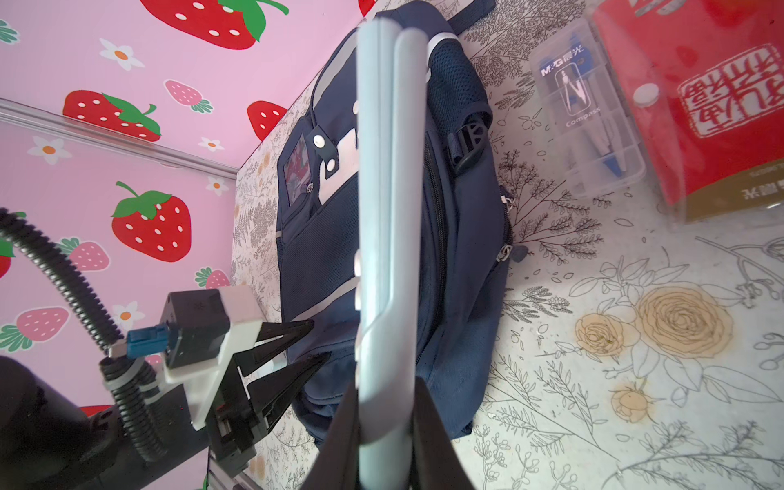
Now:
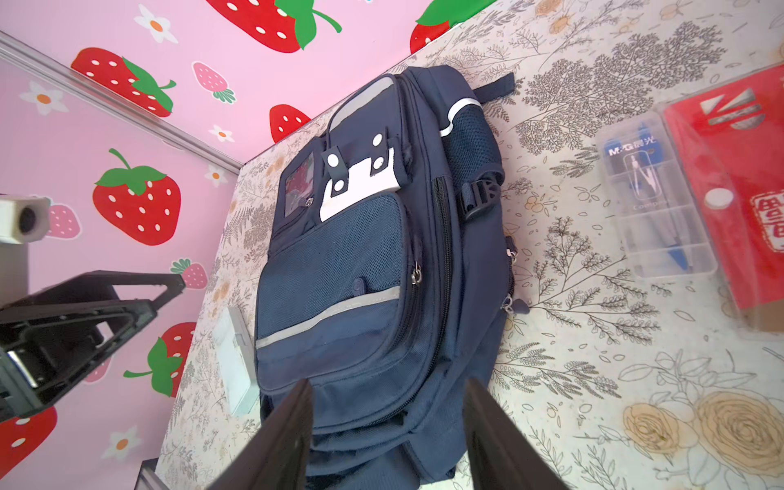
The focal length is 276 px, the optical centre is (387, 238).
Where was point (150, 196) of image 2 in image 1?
[161, 217]
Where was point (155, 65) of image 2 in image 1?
[132, 93]
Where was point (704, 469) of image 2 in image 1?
[646, 362]
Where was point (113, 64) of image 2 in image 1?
[97, 102]
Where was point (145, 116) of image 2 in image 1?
[139, 144]
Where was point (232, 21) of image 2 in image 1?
[185, 31]
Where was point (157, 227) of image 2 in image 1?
[174, 244]
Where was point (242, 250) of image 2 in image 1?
[251, 249]
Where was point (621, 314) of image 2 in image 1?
[568, 234]
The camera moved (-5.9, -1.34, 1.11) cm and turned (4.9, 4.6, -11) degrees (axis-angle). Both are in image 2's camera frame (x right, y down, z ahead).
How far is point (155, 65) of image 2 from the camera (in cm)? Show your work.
In image 1: (132, 93)
Lens distortion: small, but non-square pixels can throw off triangulation
Estimated depth ≈ 57.4 cm
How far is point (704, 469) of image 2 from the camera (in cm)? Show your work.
In image 1: (646, 362)
Lens distortion: small, but non-square pixels can throw off triangulation
Estimated depth ≈ 16.1 cm
